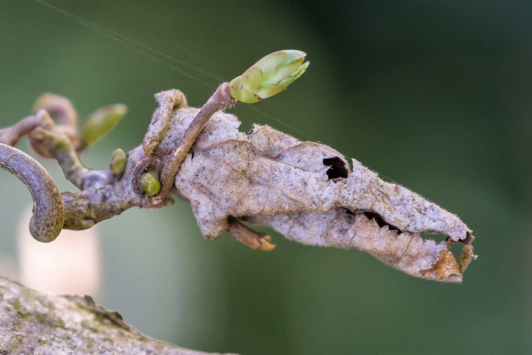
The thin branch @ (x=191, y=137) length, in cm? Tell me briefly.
End to end, the thin branch @ (x=191, y=137) spans about 1.8 centimetres.
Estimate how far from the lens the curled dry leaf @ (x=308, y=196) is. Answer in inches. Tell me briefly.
The curled dry leaf @ (x=308, y=196) is at a depth of 2.6 inches.
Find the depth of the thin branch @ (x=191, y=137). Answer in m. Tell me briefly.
The camera is separated from the thin branch @ (x=191, y=137) by 0.065 metres.
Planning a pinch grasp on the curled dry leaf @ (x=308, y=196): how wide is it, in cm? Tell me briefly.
The curled dry leaf @ (x=308, y=196) measures 1.4 centimetres across.
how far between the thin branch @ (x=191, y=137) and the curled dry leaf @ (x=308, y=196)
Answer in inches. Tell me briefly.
The thin branch @ (x=191, y=137) and the curled dry leaf @ (x=308, y=196) are 0.7 inches apart.
